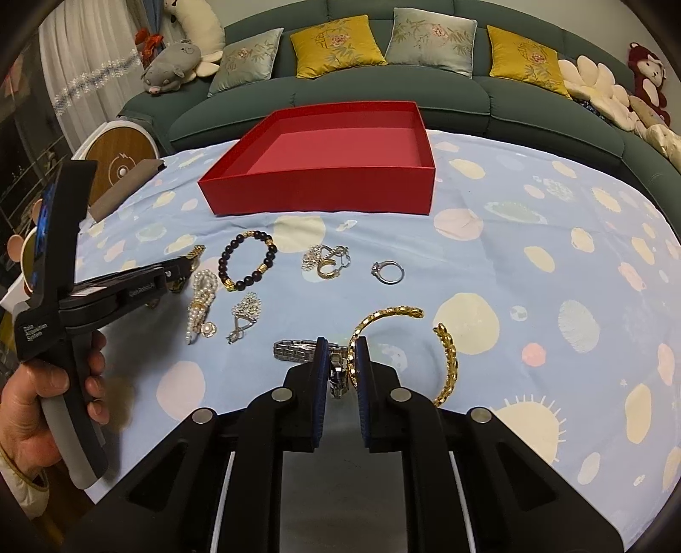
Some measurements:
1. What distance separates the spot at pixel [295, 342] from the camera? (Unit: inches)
That's 6 inches.
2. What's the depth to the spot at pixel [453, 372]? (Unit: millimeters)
Depth: 130 millimeters.
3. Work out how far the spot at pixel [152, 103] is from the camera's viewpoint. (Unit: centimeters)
Somewhere near 84 centimeters.
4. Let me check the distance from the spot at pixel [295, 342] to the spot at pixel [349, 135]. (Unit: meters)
0.34 meters or so.
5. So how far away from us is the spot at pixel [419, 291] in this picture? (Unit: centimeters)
It's roughly 18 centimeters from the lens.
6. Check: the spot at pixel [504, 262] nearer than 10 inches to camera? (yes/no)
Yes.
